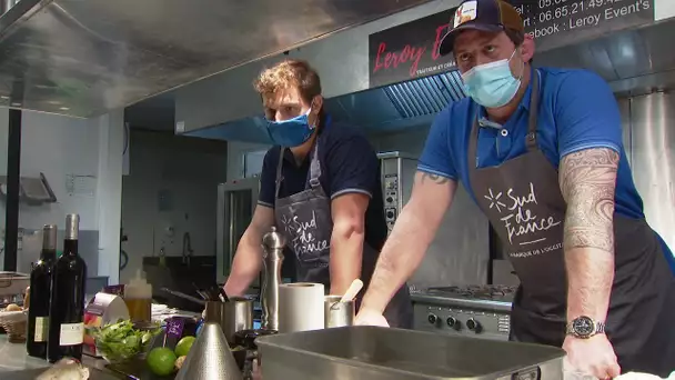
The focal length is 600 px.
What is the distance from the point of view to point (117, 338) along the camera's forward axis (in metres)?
1.20

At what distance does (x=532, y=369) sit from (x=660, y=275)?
94 cm

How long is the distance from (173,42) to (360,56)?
1315 millimetres

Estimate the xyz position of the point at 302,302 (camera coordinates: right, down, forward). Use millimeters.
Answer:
(-59, 191, 1018)

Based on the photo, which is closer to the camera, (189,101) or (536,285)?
(536,285)

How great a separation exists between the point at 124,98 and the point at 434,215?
1360mm

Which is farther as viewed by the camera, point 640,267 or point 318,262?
point 318,262

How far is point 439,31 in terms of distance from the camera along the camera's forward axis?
244 cm

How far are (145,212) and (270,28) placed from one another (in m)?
5.45

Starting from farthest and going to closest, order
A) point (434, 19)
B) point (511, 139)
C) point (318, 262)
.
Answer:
point (434, 19)
point (318, 262)
point (511, 139)

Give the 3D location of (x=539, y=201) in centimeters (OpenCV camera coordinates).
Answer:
(46, 3, 137)

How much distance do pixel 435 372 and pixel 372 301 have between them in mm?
643

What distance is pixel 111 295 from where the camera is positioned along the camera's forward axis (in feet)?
4.91

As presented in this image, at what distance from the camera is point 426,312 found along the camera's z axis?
2.80m

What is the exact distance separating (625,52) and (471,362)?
1.84m

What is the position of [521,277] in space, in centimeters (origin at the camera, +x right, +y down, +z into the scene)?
(46, 22, 150)

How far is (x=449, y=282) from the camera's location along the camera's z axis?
3.32 meters

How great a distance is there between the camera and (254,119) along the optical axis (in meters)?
3.44

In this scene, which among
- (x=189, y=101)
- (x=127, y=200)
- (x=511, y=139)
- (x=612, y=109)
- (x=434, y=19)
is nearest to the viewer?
(x=612, y=109)

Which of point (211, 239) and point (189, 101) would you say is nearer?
point (189, 101)

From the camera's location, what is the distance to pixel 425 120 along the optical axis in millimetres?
3312

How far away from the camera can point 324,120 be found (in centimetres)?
189

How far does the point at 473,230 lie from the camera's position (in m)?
3.26
